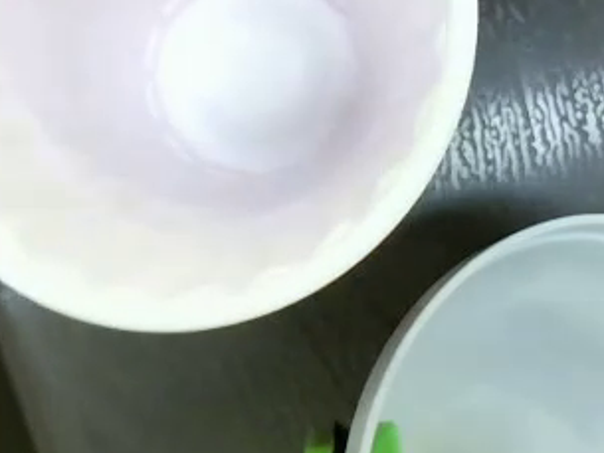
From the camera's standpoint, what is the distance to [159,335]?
221 millimetres

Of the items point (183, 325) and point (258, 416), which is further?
point (258, 416)

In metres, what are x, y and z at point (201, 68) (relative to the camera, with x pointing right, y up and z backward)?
(-0.028, 0.043, -0.193)

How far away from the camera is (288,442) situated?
22.4 centimetres

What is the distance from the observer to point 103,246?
12.1 centimetres

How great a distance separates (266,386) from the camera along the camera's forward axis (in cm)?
22.1

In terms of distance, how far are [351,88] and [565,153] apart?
6.9 centimetres

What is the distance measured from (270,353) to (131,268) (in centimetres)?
10.8

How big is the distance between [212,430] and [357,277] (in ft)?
0.23

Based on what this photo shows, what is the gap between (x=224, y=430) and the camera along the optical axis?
22.5 cm

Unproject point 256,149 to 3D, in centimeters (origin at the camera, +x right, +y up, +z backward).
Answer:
(-1.2, 2.1, -19.5)

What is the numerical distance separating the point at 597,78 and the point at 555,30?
19 millimetres

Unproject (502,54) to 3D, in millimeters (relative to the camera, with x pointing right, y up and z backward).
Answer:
(59, 50, -201)

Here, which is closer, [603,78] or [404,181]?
[404,181]

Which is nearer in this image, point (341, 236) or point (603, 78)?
point (341, 236)

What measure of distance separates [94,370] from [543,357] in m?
0.14

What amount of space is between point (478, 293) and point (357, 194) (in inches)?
1.80

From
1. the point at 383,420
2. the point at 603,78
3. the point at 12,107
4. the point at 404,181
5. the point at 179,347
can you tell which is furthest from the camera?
the point at 179,347

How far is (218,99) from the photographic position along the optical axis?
7.63 inches

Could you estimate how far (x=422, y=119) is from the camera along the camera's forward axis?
0.336 feet

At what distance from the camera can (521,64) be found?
201 millimetres

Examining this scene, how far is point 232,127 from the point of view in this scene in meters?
0.20

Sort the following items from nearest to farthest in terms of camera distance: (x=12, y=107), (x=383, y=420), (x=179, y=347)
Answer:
(x=12, y=107)
(x=383, y=420)
(x=179, y=347)
